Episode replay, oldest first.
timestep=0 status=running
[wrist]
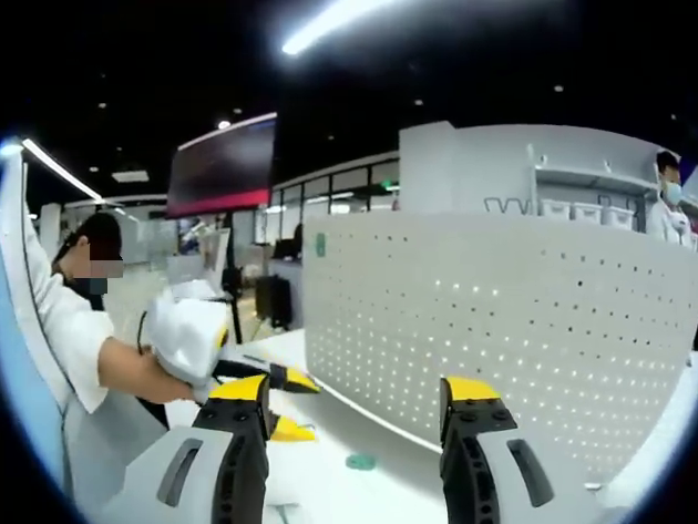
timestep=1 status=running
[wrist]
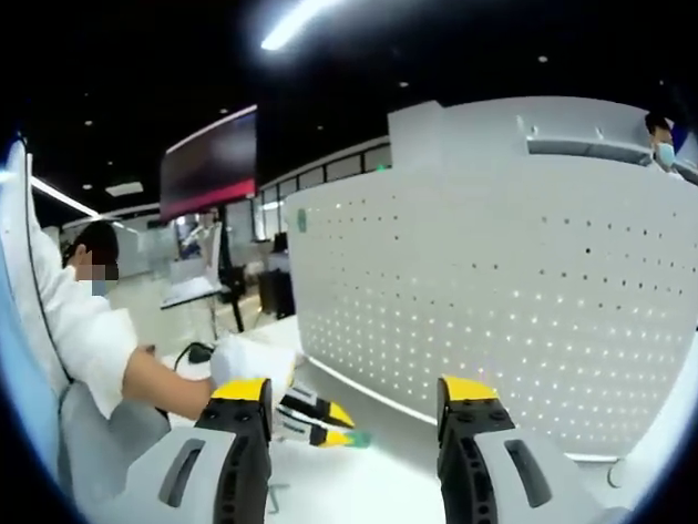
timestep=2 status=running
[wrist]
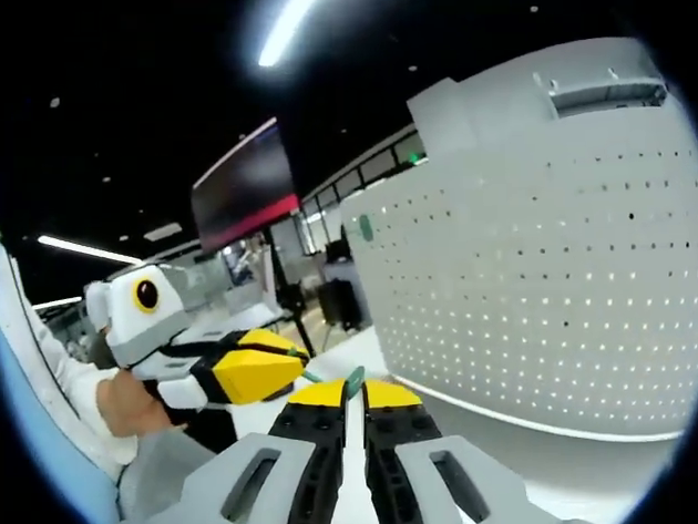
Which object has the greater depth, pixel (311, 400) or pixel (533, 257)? pixel (533, 257)
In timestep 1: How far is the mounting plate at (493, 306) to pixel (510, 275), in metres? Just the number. 0.04
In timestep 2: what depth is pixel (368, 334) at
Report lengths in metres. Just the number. 0.71
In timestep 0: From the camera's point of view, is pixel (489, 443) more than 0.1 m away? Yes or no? no
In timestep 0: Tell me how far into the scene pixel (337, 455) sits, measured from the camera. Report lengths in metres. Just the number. 0.28
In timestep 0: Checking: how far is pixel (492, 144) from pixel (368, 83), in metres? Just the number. 1.58
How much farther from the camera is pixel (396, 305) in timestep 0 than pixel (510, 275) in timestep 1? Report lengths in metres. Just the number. 0.13
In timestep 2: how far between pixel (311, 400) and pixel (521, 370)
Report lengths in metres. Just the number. 0.27
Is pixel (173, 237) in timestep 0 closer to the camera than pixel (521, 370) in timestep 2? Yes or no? no
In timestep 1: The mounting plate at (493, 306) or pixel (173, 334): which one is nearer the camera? mounting plate at (493, 306)
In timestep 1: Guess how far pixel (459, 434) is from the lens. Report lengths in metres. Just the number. 0.05
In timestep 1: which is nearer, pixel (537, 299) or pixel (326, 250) pixel (537, 299)
